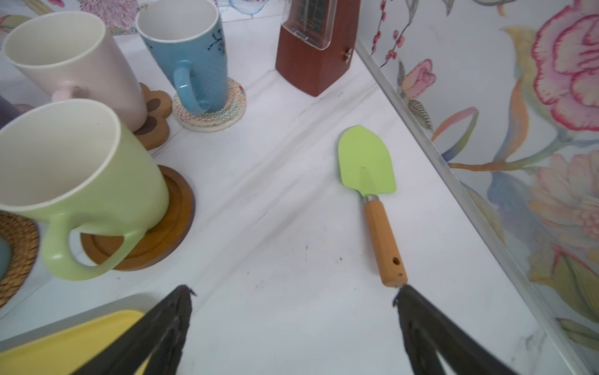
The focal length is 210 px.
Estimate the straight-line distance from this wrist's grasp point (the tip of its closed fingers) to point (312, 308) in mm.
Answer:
129

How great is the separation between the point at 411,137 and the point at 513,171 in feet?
0.396

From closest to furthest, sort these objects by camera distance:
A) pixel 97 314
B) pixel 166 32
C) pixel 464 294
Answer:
pixel 97 314
pixel 464 294
pixel 166 32

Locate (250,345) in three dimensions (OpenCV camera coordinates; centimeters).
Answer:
(-3.6, 14.0, 18.7)

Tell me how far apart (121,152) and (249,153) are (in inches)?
5.69

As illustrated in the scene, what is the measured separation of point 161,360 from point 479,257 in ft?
0.980

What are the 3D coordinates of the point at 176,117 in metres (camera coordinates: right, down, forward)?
(-0.159, -0.077, 0.291)

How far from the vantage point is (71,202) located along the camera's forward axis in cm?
13.0

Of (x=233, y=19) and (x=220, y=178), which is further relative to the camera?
(x=233, y=19)

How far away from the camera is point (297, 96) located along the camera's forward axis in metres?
0.328

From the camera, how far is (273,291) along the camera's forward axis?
0.207m

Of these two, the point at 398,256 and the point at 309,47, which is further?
the point at 309,47

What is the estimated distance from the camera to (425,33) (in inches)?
13.04

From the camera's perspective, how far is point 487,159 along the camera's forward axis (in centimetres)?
28.5

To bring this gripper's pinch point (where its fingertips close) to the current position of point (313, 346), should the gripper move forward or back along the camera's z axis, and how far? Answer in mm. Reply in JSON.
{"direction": "forward", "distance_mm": 94}

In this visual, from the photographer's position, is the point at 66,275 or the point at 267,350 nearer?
the point at 66,275

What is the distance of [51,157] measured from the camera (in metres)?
0.168

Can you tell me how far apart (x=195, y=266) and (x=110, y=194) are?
10.3cm

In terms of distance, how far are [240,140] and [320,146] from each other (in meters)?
0.109

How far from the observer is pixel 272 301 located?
7.98 inches

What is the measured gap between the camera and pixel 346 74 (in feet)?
1.171

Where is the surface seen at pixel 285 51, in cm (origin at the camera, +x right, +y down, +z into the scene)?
(-0.8, -17.5, 31.3)

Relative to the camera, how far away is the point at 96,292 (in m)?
0.199

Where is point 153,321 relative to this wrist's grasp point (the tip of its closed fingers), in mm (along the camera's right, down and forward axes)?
(-46, -4, -22)

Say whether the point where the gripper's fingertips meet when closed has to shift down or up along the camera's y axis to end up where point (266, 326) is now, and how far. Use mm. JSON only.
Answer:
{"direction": "down", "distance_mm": 79}

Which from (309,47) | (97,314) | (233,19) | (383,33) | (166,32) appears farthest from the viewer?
(233,19)

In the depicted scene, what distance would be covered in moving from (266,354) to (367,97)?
13.21 inches
